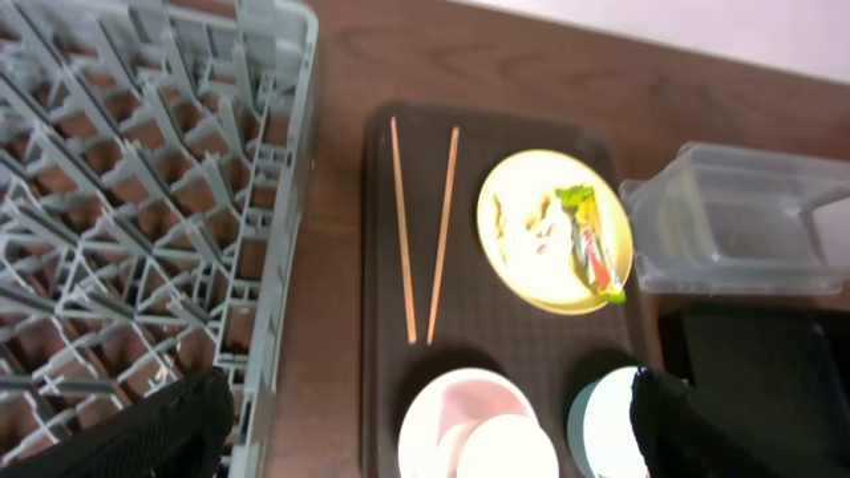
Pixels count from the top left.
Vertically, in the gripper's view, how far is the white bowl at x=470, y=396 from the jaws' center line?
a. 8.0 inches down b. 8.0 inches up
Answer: a
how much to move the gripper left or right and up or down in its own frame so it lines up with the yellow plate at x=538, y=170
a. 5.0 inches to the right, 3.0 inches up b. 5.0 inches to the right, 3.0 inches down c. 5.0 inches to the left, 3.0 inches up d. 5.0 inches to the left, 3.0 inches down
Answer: b
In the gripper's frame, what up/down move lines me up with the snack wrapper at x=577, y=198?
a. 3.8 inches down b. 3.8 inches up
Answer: a
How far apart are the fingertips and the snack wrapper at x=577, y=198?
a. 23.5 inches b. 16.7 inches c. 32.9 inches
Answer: b
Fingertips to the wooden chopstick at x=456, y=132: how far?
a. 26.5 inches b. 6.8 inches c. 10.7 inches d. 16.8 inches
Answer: d
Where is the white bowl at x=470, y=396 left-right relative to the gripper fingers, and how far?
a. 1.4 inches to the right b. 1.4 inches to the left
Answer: a
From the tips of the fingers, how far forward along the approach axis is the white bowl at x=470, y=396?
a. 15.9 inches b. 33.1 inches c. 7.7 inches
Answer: c
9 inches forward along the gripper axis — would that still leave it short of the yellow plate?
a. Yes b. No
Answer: a
